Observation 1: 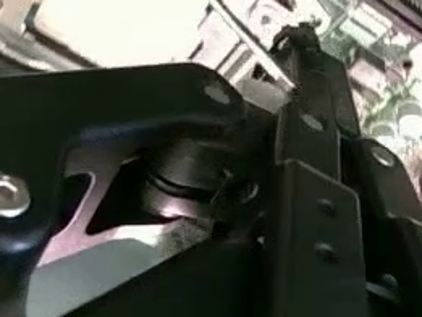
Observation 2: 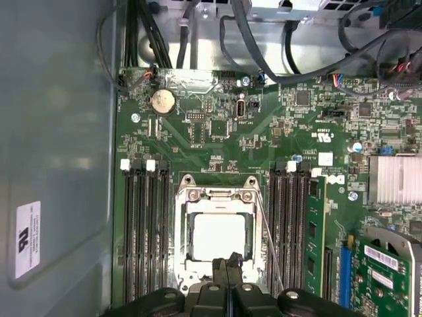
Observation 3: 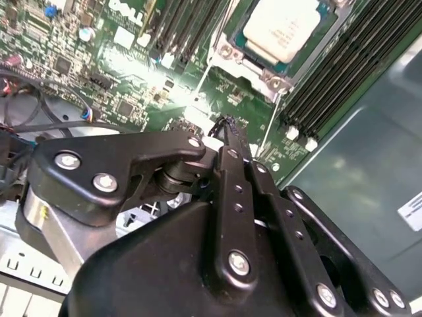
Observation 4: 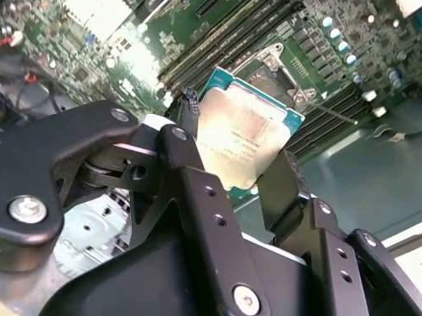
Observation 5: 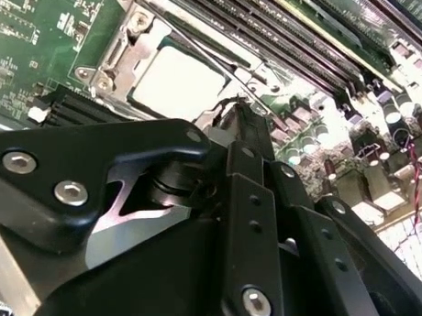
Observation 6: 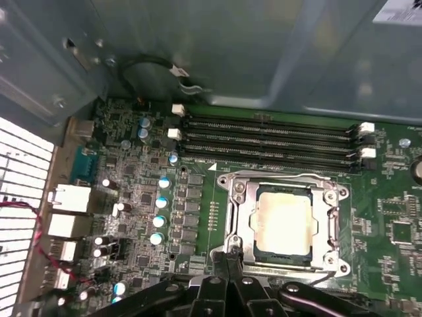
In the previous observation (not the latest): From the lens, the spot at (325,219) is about 10.0 cm away.
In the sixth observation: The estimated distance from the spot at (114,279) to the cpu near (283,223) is 13.2 cm.
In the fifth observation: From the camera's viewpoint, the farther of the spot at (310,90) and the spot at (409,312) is the spot at (310,90).
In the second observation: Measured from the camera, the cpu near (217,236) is 22.1 cm away.
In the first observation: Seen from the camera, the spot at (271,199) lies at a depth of 9.7 cm.
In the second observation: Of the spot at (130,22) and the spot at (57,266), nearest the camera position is the spot at (57,266).
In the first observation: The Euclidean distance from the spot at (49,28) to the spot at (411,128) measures 11.5 cm.
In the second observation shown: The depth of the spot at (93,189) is 18.6 cm.
